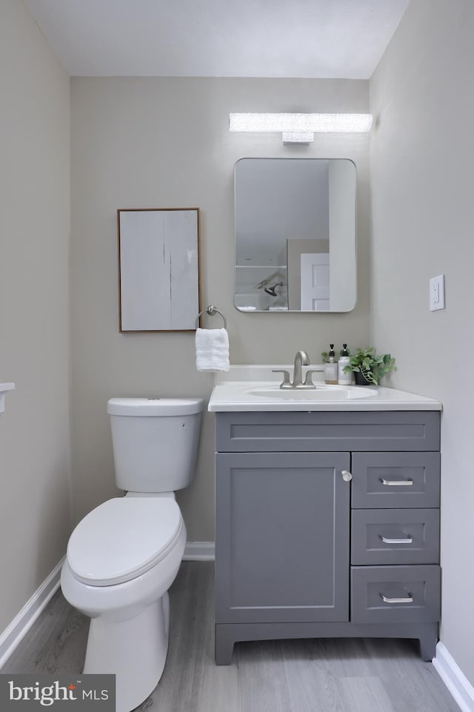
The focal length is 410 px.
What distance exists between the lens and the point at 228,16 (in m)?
1.55

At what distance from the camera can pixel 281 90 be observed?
188cm

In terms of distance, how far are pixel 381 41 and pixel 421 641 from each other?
220 centimetres

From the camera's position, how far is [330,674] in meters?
1.24

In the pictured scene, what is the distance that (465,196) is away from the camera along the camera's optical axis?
3.71 feet

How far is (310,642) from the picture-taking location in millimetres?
1380

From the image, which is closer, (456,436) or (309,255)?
(456,436)

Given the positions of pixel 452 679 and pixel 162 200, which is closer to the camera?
pixel 452 679

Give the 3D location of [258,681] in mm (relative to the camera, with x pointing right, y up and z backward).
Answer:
(63, -964, -1222)

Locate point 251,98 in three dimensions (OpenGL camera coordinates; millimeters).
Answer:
(66, 1176, -1881)

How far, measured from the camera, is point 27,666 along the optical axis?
1259 mm

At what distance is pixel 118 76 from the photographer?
187cm

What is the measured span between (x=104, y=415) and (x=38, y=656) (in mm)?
902

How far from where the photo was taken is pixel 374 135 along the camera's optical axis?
184 cm

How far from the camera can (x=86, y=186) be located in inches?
74.1

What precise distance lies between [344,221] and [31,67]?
54.4 inches

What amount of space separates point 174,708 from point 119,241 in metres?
1.69

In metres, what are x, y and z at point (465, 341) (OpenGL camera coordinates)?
(0.63, 0.04, -1.13)

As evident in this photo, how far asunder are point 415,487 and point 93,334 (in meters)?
1.45

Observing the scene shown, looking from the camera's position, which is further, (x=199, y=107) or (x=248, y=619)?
(x=199, y=107)

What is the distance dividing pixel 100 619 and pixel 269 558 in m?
0.50
